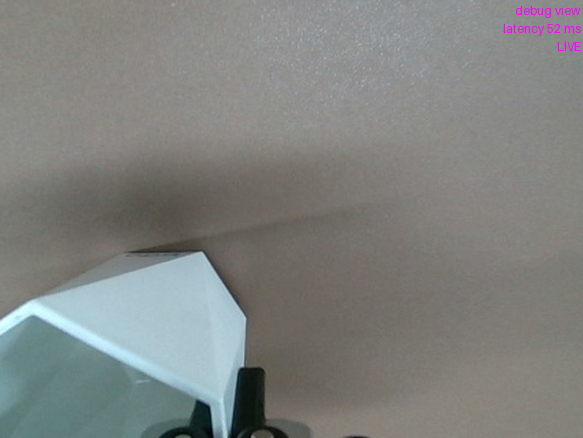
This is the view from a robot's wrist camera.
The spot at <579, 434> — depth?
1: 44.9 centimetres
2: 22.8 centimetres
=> 2
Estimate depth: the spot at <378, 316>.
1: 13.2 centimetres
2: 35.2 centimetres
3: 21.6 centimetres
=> 3
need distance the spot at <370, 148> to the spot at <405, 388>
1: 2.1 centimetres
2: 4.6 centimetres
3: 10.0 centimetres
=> 3
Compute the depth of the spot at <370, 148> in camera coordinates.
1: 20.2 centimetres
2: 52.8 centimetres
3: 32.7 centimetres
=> 1
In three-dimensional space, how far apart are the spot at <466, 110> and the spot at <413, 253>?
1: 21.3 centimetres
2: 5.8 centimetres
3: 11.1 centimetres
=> 2
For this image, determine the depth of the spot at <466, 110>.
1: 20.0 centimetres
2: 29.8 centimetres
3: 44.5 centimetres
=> 1
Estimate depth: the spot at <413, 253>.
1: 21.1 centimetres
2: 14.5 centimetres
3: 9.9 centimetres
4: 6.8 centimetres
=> 1
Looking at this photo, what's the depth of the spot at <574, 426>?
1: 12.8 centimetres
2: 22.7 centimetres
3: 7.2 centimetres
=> 2
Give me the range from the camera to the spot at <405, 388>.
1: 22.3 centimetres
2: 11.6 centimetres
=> 1
